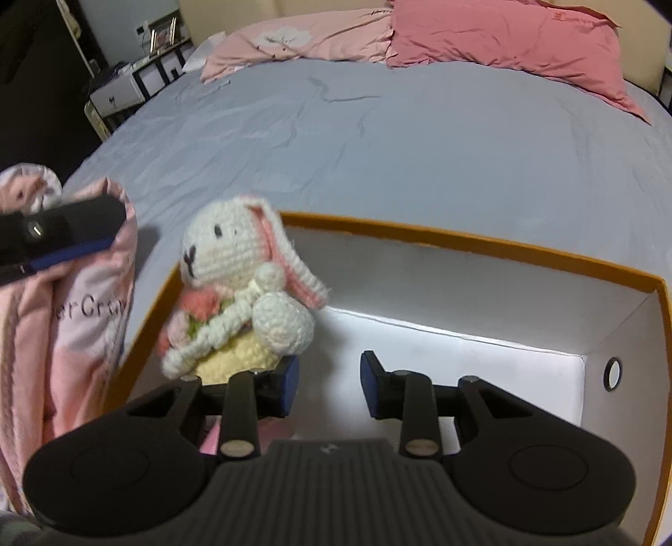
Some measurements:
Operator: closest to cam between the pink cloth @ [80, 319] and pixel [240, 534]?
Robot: Pixel [240, 534]
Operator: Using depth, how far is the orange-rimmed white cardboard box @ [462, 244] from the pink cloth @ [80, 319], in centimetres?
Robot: Around 35.8 cm
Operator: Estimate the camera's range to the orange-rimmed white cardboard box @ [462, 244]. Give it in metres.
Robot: Around 0.149 m
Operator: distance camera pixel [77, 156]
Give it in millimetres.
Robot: Around 1224 mm
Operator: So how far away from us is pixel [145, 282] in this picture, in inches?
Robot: Around 13.5 in
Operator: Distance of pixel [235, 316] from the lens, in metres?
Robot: Around 0.131 m
